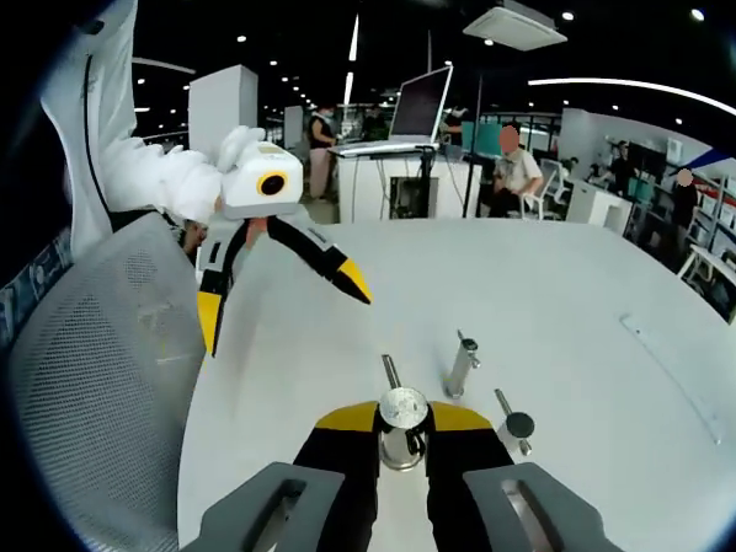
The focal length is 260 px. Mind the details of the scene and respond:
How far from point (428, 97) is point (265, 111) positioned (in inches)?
206.14

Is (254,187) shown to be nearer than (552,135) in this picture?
Yes

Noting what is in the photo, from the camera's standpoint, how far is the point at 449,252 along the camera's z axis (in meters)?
0.447

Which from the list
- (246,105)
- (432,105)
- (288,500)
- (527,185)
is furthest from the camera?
(246,105)

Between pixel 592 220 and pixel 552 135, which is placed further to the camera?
pixel 552 135

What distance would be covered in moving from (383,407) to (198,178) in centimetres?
29.1

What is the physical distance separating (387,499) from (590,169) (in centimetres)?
583.5

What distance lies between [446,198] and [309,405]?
2.104 m

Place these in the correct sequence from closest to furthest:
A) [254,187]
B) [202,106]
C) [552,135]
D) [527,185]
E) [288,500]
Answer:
[288,500] → [254,187] → [527,185] → [202,106] → [552,135]

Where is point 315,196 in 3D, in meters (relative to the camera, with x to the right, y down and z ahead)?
(-0.767, -1.160, 3.642)

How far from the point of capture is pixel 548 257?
437mm

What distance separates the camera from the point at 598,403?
0.523 ft

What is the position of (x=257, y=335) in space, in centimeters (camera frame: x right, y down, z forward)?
(-12.6, 6.5, 27.5)

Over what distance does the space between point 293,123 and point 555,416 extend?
5.848 metres

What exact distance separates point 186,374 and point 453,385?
286 millimetres

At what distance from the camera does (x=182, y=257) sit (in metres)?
0.285

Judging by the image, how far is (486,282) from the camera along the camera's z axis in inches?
14.20

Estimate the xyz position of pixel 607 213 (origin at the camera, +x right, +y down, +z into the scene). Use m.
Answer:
(3.096, -0.891, 2.290)

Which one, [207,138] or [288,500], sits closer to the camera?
[288,500]

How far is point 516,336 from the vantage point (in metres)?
0.260

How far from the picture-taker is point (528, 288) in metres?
0.343

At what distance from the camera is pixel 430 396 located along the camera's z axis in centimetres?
20.3

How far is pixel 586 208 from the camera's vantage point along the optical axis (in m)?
2.301
